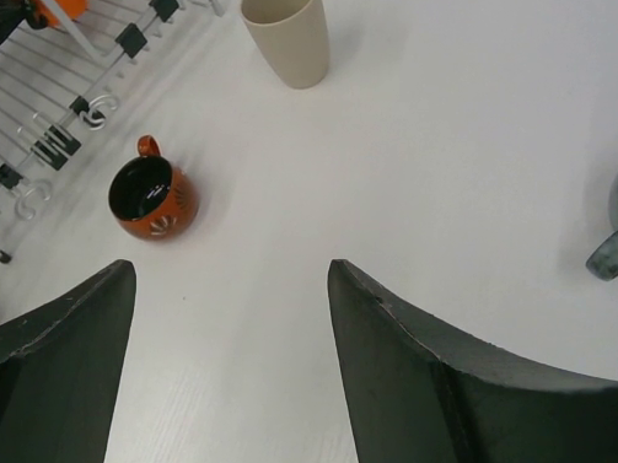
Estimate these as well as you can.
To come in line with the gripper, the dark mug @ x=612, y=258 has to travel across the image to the left.
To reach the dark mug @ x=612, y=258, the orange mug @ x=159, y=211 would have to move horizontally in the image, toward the right.
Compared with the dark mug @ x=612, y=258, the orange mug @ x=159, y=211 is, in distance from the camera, farther.
